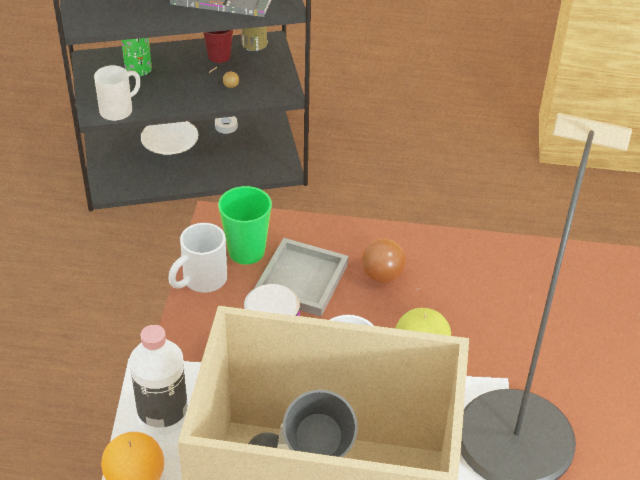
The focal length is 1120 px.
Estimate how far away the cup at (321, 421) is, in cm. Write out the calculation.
True size ≈ 8.3 cm
Edge pixels: (284, 416), (357, 427)
Size in the image = √((357 − 284)² + (427 − 416)²) = 74 px
Depth = focal length × true size / size in the image = 1120 × 8.3 / 74 = 125.6 cm
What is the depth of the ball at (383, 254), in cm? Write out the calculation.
True size ≈ 6.2 cm
Edge pixels: (383, 239), (383, 281)
Size in the image = 281 − 239 = 42 px
Depth = focal length × true size / size in the image = 1120 × 6.2 / 42 = 165.3 cm
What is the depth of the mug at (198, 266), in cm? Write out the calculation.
True size ≈ 10.0 cm
Edge pixels: (198, 223), (198, 291)
Size in the image = 291 − 223 = 68 px
Depth = focal length × true size / size in the image = 1120 × 10.0 / 68 = 164.7 cm
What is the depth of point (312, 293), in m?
1.65
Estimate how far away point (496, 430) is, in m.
1.46
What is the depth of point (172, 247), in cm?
272.7
